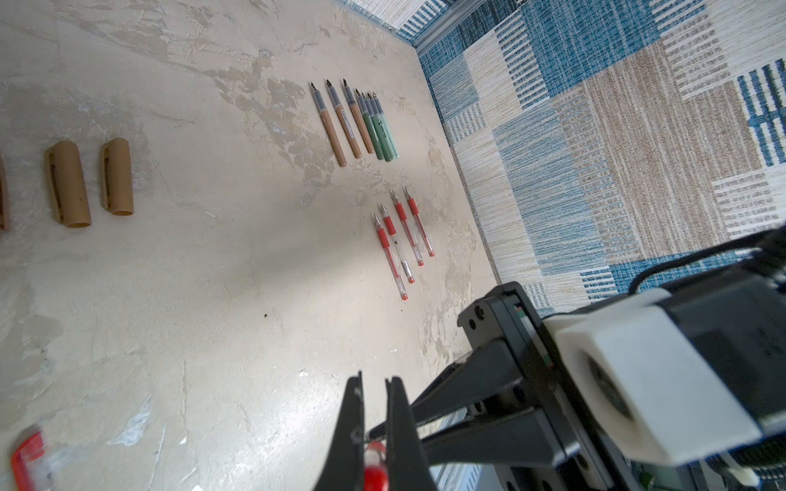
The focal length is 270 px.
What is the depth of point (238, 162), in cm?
29.9
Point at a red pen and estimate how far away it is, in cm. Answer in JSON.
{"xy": [410, 200], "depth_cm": 53.2}
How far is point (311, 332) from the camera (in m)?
0.31
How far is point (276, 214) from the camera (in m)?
0.32
